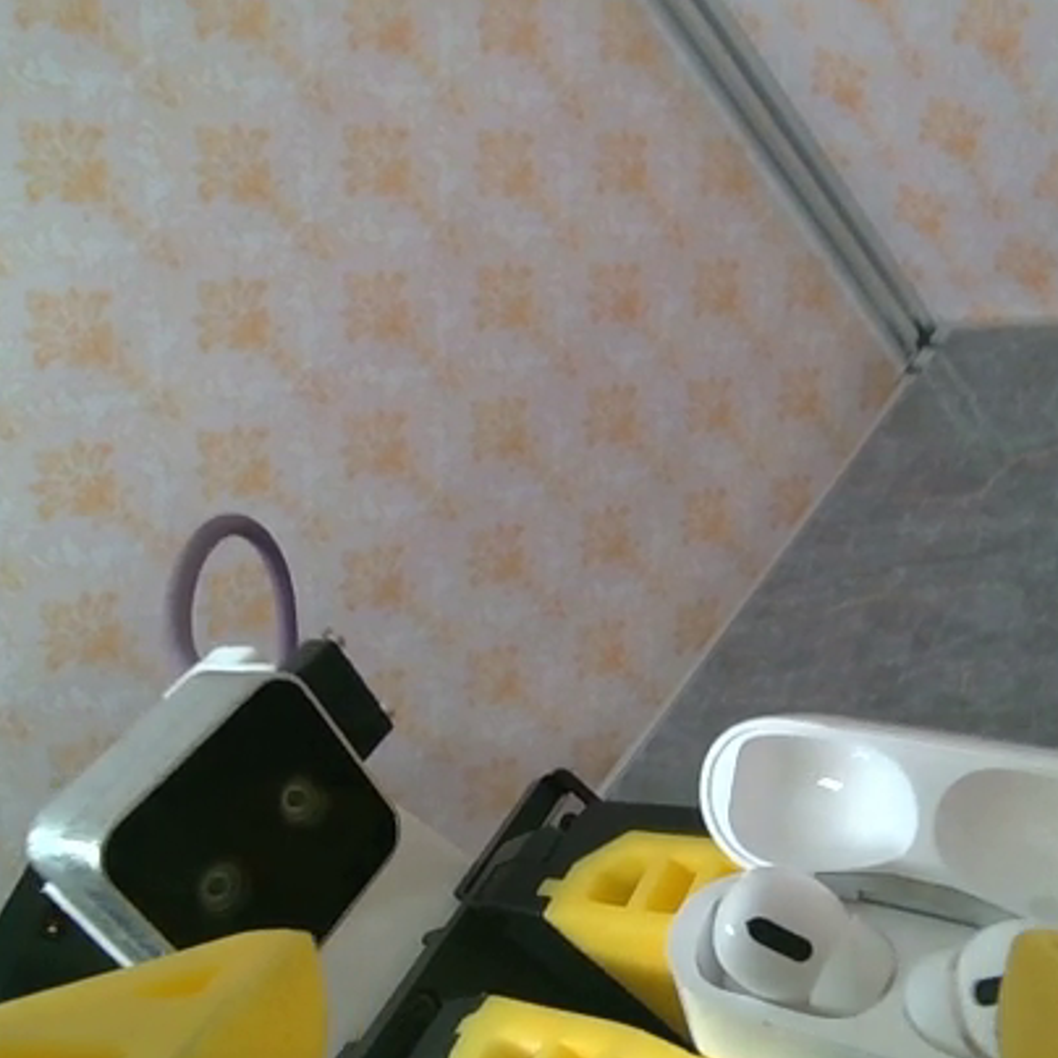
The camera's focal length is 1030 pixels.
### Turned upside down by a half turn, would the image show the charging case located at x=951, y=834 in its right half?
No.

### If each half of the frame held a separate inventory, which half's inventory, left or right, would contain the charging case located at x=951, y=834?
Right.

